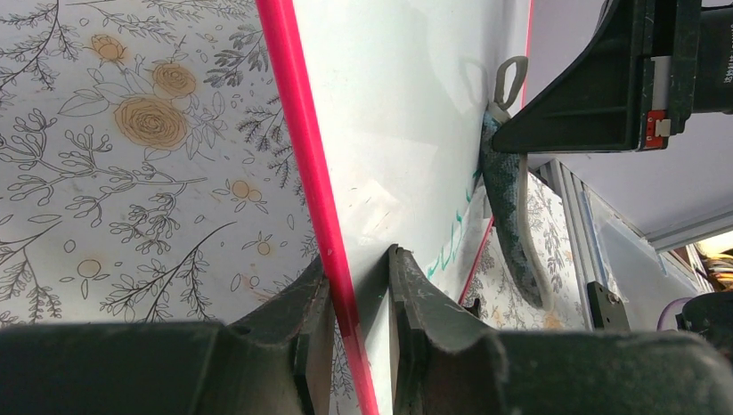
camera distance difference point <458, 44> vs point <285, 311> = 0.089 meters
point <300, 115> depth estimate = 0.085 meters
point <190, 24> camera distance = 0.287 meters
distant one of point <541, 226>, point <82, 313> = point <541, 226>
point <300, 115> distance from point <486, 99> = 0.201 meters
